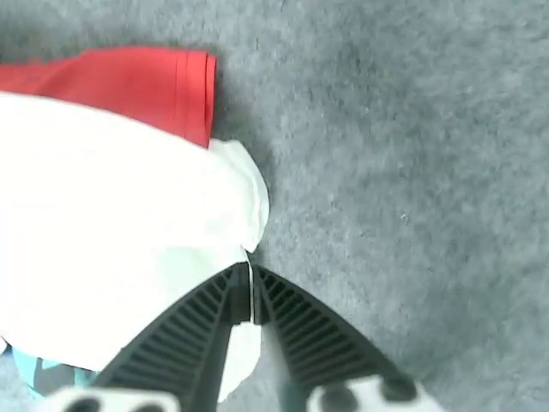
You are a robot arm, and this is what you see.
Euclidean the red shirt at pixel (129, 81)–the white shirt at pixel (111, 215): 8.5 cm
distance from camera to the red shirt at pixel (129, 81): 21.6 cm
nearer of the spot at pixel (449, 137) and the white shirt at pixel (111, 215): the white shirt at pixel (111, 215)
